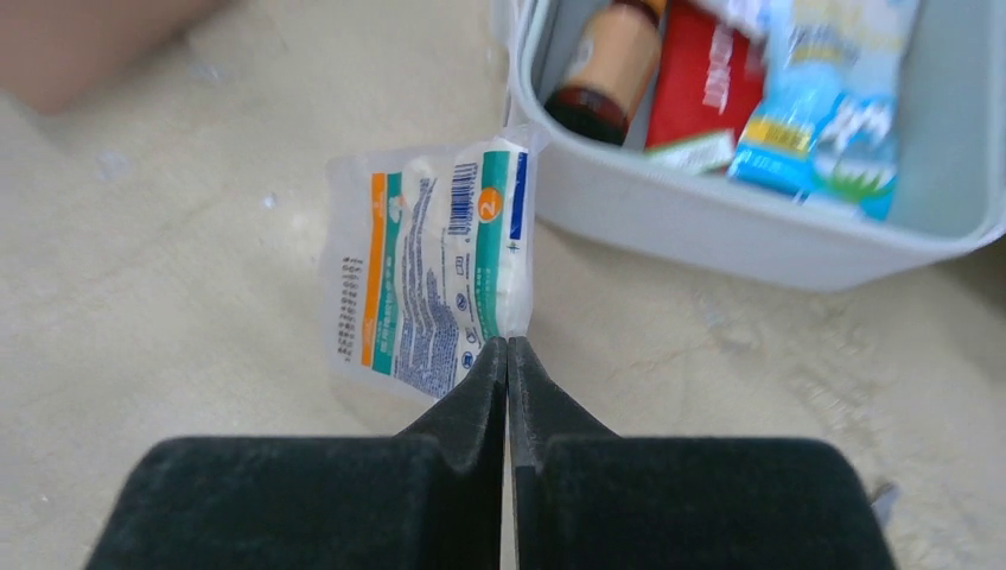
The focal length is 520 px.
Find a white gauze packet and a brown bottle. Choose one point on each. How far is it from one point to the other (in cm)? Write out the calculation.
White gauze packet: at (431, 226), depth ≈ 17.0 cm
Brown bottle: at (592, 106), depth ≈ 24.7 cm
Offset in the image plane ≈ 9.4 cm
Depth offset = 24.7 - 17.0 = 7.7 cm
Total distance = sqrt(offset in the image plane^2 + depth offset^2) = sqrt(9.4^2 + 7.7^2) = 12.2 cm
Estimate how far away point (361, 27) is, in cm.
30.0
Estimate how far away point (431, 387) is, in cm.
17.4
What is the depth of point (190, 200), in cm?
26.8
